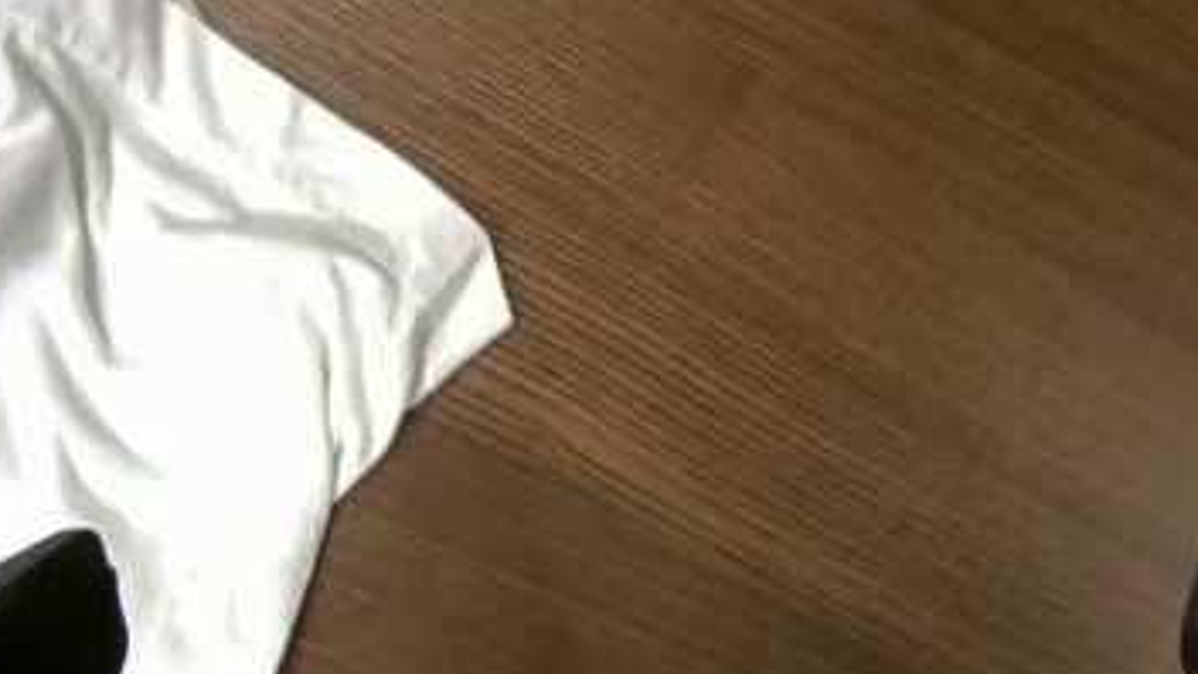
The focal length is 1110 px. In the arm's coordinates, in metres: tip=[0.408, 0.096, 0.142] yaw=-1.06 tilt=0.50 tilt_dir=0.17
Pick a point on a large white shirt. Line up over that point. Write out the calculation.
Large white shirt: at (15, 284)
Spot straight below the gripper: (529, 356)
Offset right in the picture ≈ -0.103 m
Offset up in the picture ≈ 0.017 m
Picture right, in the arm's axes = (cos(yaw), sin(yaw)) = (cos(-1.06), sin(-1.06)) = (0.489, -0.872)
Picture up, in the arm's axes = (-sin(yaw), cos(yaw)) = (0.872, 0.489)
Move = offset right * picture right + offset up * picture up = -0.103 * (0.489, -0.872) + 0.017 * (0.872, 0.489) = (-0.036, 0.098) m
Target = tip + move = (0.408, 0.096) + (-0.036, 0.098) = (0.372, 0.194) m
Distance to move = sqrt((-0.036)^2 + 0.098^2) = 0.104 m
Lined up already (within 0.02 m)? 0.104 >= 0.02, so no
